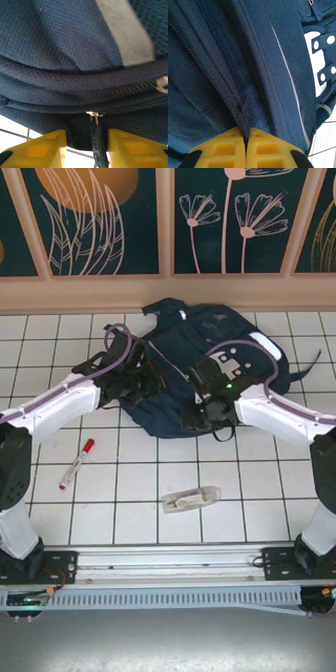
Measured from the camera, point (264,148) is 7.3 centimeters away.
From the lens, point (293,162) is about 5.6 centimeters away.
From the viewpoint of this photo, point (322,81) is 26.8 centimeters away.
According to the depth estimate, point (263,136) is 7.8 centimeters from the camera.
